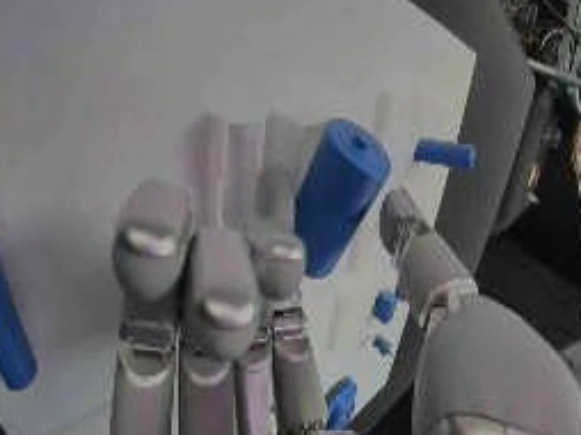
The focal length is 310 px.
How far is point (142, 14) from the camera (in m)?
0.08
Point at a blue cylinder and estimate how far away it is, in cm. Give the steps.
Location: (348, 168)
Opposite edges: (302, 184), (363, 215)
Apparent span = √((363 - 302)² + (215 - 184)²) = 68 px
Physical span ≈ 3.1 cm
Distance from the camera = focal length × physical span / apparent span = 310 × 3.1 / 68 = 14.1 cm
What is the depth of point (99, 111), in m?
0.08
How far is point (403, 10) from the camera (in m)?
0.17
